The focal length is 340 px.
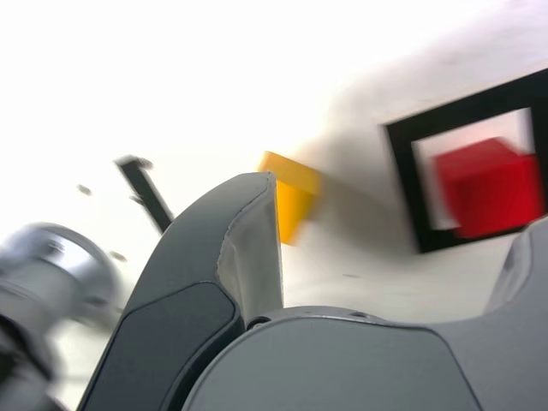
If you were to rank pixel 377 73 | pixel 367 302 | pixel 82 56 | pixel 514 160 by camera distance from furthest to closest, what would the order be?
pixel 367 302 > pixel 82 56 > pixel 377 73 > pixel 514 160

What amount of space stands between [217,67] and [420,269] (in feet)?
0.68

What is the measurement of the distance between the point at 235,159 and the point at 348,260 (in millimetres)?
118

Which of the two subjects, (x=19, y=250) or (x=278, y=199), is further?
(x=19, y=250)

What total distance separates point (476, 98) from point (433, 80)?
0.092 feet

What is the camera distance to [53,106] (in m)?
0.24

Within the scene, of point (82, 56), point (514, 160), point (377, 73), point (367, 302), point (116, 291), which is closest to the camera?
point (514, 160)

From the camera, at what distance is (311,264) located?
271 millimetres

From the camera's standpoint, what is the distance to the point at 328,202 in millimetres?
243

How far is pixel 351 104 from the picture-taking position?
209 millimetres

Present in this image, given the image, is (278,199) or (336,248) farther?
(336,248)

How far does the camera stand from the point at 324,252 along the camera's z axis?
26.3 cm

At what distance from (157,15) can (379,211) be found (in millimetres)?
194

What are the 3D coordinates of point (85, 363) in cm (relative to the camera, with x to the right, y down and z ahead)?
(-21.5, 18.2, 38.2)

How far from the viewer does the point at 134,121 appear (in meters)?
0.24

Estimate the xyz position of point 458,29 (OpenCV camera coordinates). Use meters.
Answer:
(0.103, -0.098, 0.183)

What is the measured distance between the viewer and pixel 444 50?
0.618 feet

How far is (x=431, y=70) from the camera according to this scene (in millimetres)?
194

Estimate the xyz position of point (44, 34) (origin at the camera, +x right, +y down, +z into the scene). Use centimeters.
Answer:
(-14.9, -11.3, 21.8)

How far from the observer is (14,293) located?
0.25 metres

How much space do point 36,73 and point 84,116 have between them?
4.1 cm

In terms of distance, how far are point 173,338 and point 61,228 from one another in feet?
0.92

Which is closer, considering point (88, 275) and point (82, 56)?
point (82, 56)
